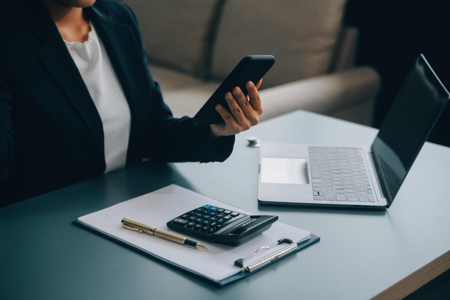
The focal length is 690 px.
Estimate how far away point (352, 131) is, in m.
1.44
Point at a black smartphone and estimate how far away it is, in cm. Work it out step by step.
Pixel: (232, 80)
Opposite edges: (196, 124), (271, 55)
Apparent size = sqrt((271 - 196)^2 + (124 - 55)^2) = 102 px
Actual size: about 16.1 cm
Distance = focal length * actual size / apparent size = 690 * 16.1 / 102 = 108.9 cm
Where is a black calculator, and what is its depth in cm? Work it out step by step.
Pixel: (221, 225)
Opposite edges: (167, 223), (269, 226)
Apparent size = sqrt((269 - 167)^2 + (226 - 223)^2) = 102 px
Actual size: about 14.6 cm
Distance = focal length * actual size / apparent size = 690 * 14.6 / 102 = 98.8 cm
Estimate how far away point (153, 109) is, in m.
1.39
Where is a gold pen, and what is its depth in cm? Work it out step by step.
Pixel: (159, 234)
Opposite edges: (121, 221), (206, 248)
Apparent size = sqrt((206 - 121)^2 + (248 - 221)^2) = 89 px
Actual size: about 12.8 cm
Distance = focal length * actual size / apparent size = 690 * 12.8 / 89 = 99.2 cm
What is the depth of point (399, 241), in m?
0.99
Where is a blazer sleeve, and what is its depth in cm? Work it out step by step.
Pixel: (176, 130)
Opposite edges: (125, 4), (199, 161)
Apparent size = sqrt((199 - 125)^2 + (161 - 4)^2) = 174 px
Actual size: about 32.0 cm
Distance = focal length * actual size / apparent size = 690 * 32.0 / 174 = 126.9 cm
